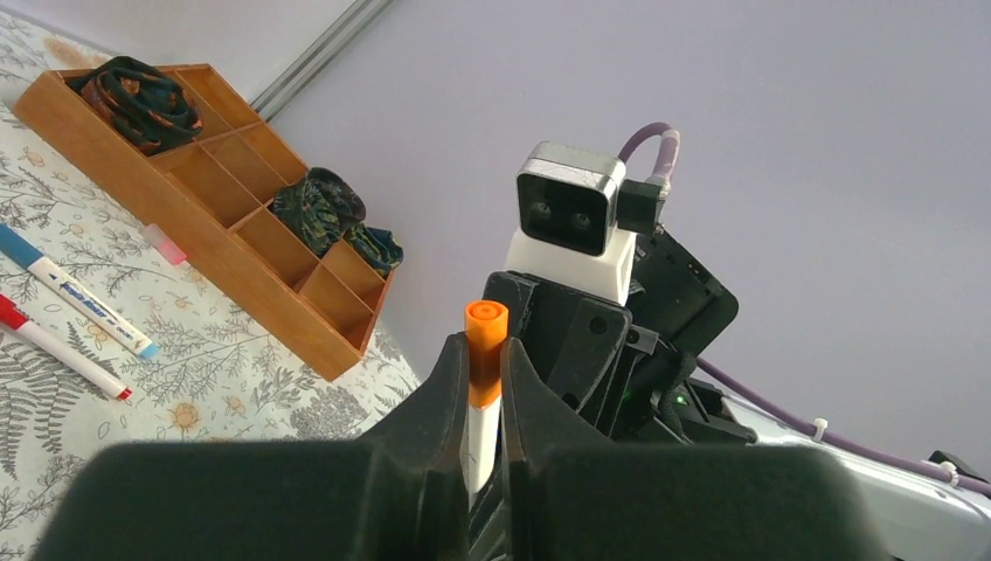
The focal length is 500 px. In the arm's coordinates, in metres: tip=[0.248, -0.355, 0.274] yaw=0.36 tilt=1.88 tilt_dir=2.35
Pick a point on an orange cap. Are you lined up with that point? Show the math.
Orange cap: at (486, 314)
Going straight down, the gripper lands: below the picture
Offset right in the picture ≈ -0.011 m
Offset up in the picture ≈ -0.007 m (measured parallel to the ground, though from here the point appears above the landing spot)
Picture right, in the arm's axes = (cos(yaw), sin(yaw)) = (cos(0.36), sin(0.36)) = (0.936, 0.352)
Picture up, in the arm's axes = (-sin(yaw), cos(yaw)) = (-0.352, 0.936)
Move = offset right * picture right + offset up * picture up = -0.011 * (0.936, 0.352) + (-0.007) * (-0.352, 0.936) = (-0.008, -0.010) m
Target = tip + move = (0.248, -0.355) + (-0.008, -0.010) = (0.240, -0.365) m
Length of the move = sqrt((-0.008)^2 + (-0.010)^2) = 0.013 m
Lined up (within 0.02 m)? 0.013 < 0.02, so yes
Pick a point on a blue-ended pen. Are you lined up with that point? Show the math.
Blue-ended pen: at (19, 250)
Going straight down, the gripper lands: below the picture
Offset right in the picture ≈ -0.174 m
Offset up in the picture ≈ 0.181 m
Picture right, in the arm's axes = (cos(yaw), sin(yaw)) = (cos(0.36), sin(0.36)) = (0.936, 0.352)
Picture up, in the arm's axes = (-sin(yaw), cos(yaw)) = (-0.352, 0.936)
Move = offset right * picture right + offset up * picture up = -0.174 * (0.936, 0.352) + 0.181 * (-0.352, 0.936) = (-0.227, 0.108) m
Target = tip + move = (0.248, -0.355) + (-0.227, 0.108) = (0.021, -0.247) m
Length of the move = sqrt((-0.227)^2 + 0.108^2) = 0.251 m
Lined up (within 0.02 m)? 0.251 >= 0.02, so no
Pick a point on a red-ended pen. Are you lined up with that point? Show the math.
Red-ended pen: at (15, 320)
Going straight down, the gripper lands: below the picture
Offset right in the picture ≈ -0.134 m
Offset up in the picture ≈ 0.139 m
Picture right, in the arm's axes = (cos(yaw), sin(yaw)) = (cos(0.36), sin(0.36)) = (0.936, 0.352)
Picture up, in the arm's axes = (-sin(yaw), cos(yaw)) = (-0.352, 0.936)
Move = offset right * picture right + offset up * picture up = -0.134 * (0.936, 0.352) + 0.139 * (-0.352, 0.936) = (-0.174, 0.083) m
Target = tip + move = (0.248, -0.355) + (-0.174, 0.083) = (0.074, -0.272) m
Length of the move = sqrt((-0.174)^2 + 0.083^2) = 0.193 m
Lined up (within 0.02 m)? 0.193 >= 0.02, so no
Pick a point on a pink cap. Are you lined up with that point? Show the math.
Pink cap: at (156, 239)
Going straight down, the gripper lands: below the picture
Offset right in the picture ≈ -0.148 m
Offset up in the picture ≈ 0.286 m
Picture right, in the arm's axes = (cos(yaw), sin(yaw)) = (cos(0.36), sin(0.36)) = (0.936, 0.352)
Picture up, in the arm's axes = (-sin(yaw), cos(yaw)) = (-0.352, 0.936)
Move = offset right * picture right + offset up * picture up = -0.148 * (0.936, 0.352) + 0.286 * (-0.352, 0.936) = (-0.239, 0.216) m
Target = tip + move = (0.248, -0.355) + (-0.239, 0.216) = (0.009, -0.139) m
Length of the move = sqrt((-0.239)^2 + 0.216^2) = 0.322 m
Lined up (within 0.02 m)? 0.322 >= 0.02, so no
